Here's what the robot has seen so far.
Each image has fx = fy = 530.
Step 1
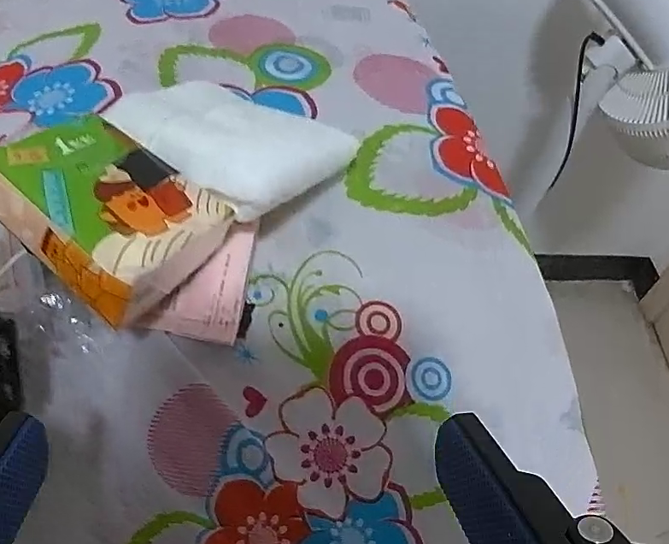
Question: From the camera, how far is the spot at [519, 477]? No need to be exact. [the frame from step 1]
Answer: Approximately 89 mm

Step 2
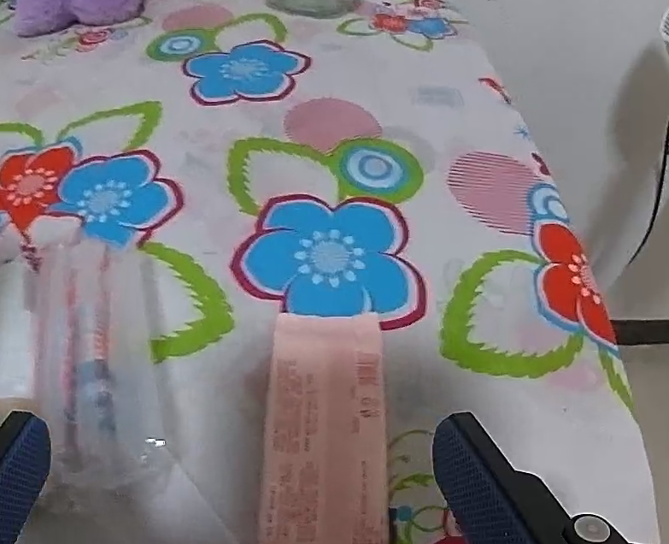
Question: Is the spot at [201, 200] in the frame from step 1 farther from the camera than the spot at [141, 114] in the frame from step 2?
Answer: No

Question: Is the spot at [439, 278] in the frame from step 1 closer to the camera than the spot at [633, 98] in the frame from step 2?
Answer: Yes

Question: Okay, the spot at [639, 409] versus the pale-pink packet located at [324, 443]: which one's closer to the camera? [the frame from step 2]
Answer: The pale-pink packet located at [324, 443]

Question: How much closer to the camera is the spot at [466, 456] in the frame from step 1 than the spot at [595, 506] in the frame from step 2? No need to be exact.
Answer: 56 mm

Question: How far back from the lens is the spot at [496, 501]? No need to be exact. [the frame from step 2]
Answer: Approximately 86 mm

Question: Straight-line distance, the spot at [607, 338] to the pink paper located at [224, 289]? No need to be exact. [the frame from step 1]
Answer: Approximately 1192 mm

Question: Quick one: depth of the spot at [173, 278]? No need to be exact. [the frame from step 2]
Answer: Approximately 208 mm

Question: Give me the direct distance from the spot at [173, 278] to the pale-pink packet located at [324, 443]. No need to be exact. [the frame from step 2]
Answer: Approximately 95 mm

